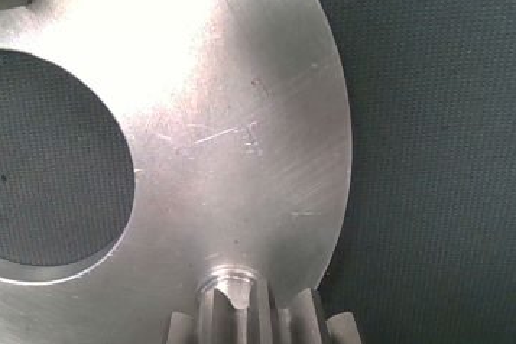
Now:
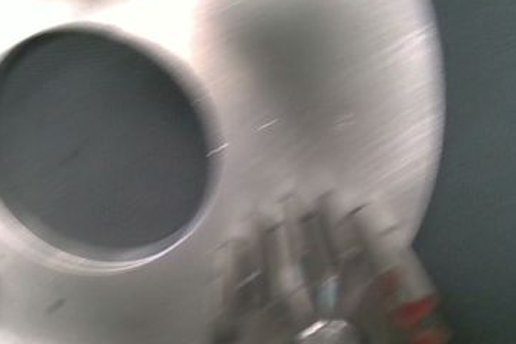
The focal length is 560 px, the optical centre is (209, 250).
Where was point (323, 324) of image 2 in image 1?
moved
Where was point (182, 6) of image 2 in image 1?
[92, 29]
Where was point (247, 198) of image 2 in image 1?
[169, 219]
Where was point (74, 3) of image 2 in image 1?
out of view
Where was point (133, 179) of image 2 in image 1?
[58, 199]
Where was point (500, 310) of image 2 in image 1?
[431, 327]
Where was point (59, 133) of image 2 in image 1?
out of view
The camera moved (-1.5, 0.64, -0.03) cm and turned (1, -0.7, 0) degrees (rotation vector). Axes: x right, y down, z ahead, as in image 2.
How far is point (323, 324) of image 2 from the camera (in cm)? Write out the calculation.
Same point in image 1: it moved, so can't triangulate
Estimated depth ≈ 10.6 cm
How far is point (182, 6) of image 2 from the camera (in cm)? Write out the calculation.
Same point in image 1: (92, 29)
Lens distortion: small
Corrected for the turn = (92, 29) rotated by (-1, 0.7, 0) degrees = (100, 41)
Parallax in x = 100 − 182 = -82 px
Pixels from centre = 100 − 209 = -109 px
Depth = (focal length × move right − pixels from centre × move ahead) ÷ parallax = (560 × (-1.5) − (-109) × (-0.03)) ÷ (-82) = (-840 − 3.27) ÷ (-82) = -843.27 ÷ (-82) = 10.3 cm
